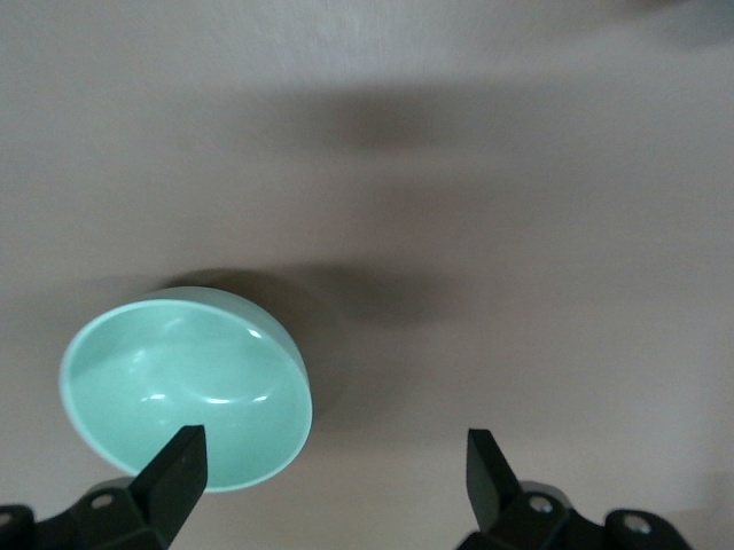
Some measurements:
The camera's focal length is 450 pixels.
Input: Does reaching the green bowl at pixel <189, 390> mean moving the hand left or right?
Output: left
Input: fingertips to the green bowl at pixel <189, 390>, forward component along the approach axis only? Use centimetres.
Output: 12.9cm
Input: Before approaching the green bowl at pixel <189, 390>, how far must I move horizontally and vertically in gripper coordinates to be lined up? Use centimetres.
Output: left by 10.8cm and down by 3.1cm
